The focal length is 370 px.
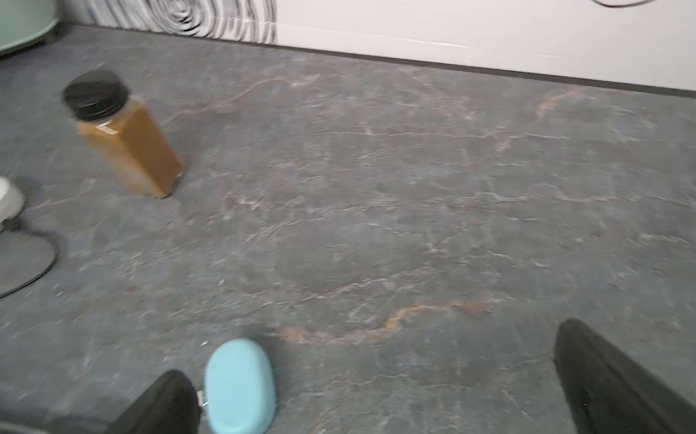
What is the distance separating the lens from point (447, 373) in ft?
0.913

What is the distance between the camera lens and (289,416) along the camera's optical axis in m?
0.264

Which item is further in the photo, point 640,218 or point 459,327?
point 640,218

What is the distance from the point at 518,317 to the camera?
0.304 metres

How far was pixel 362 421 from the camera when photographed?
26.0 centimetres

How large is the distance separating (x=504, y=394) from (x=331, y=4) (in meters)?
0.456

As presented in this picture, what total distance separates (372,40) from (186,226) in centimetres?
31.9

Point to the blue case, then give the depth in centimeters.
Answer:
(240, 390), 25.5 centimeters

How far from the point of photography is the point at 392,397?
0.268 m

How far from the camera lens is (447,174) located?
1.350ft

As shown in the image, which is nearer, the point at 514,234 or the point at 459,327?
the point at 459,327

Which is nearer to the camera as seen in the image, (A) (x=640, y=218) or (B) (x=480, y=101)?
(A) (x=640, y=218)

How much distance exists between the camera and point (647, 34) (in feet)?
1.221

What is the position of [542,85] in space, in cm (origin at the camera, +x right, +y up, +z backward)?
(24.7, 15.6, -44.5)

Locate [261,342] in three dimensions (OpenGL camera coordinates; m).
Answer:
(-0.066, -0.091, -0.297)

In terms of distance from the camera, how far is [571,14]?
386 mm

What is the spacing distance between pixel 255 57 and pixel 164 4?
0.164 metres

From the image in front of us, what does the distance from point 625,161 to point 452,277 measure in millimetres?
251
